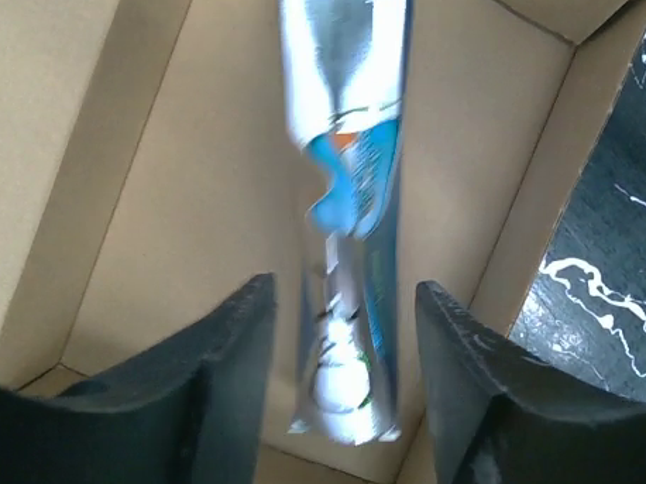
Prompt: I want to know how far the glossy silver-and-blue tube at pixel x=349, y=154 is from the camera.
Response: 19.7 centimeters.

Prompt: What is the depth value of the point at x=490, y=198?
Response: Looks like 25.9 centimeters.

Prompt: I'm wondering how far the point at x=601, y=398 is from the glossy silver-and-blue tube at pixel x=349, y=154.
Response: 13.9 centimeters

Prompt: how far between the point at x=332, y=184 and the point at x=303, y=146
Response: Somewhere around 1.7 centimeters.

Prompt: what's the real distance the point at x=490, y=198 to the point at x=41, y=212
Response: It's about 19.2 centimeters.

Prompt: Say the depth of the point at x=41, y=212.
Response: It's 20.9 centimeters away.

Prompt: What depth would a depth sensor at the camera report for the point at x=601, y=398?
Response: Close to 7.2 centimeters.

